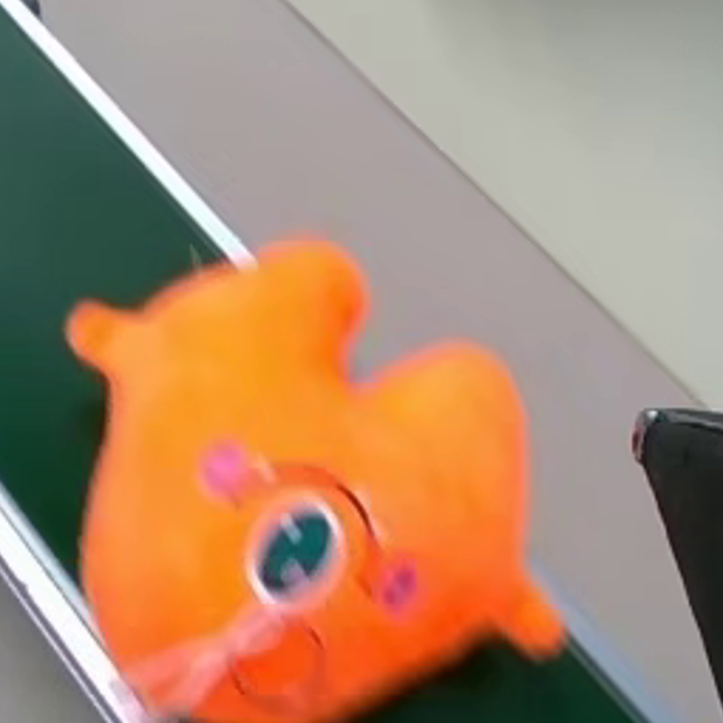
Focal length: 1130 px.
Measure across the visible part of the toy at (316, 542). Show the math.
Actual size ~ 8.7 cm
Edges: (233, 264), (366, 707)
Apparent size = sqrt((366 - 233)**2 + (707 - 264)**2) = 463 px
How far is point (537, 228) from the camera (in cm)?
39.0
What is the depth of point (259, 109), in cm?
40.1
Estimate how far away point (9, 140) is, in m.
0.29
